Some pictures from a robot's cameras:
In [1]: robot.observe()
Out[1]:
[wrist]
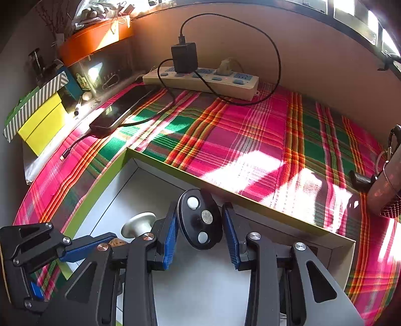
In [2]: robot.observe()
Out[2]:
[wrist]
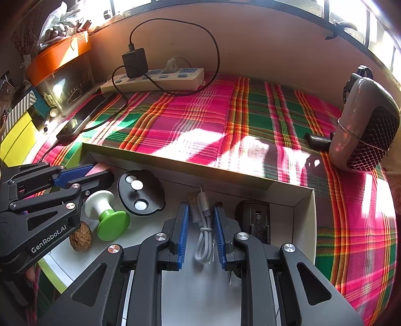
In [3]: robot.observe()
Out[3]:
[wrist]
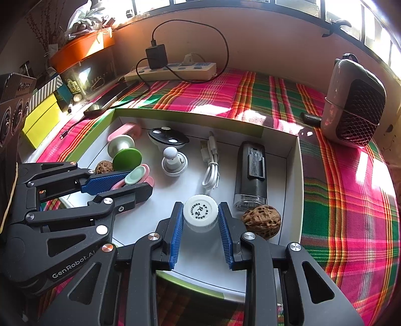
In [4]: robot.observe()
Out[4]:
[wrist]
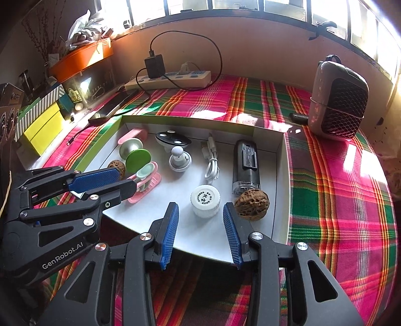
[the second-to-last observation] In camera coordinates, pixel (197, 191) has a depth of 14 cm.
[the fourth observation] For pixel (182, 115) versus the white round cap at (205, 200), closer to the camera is the white round cap at (205, 200).
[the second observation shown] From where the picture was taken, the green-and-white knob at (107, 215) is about 10 cm away.
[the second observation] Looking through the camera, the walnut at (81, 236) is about 9 cm away.
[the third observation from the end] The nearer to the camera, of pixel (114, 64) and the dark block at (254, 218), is the dark block at (254, 218).
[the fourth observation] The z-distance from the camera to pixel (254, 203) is 12 cm.
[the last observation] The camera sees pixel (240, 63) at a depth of 36 cm.
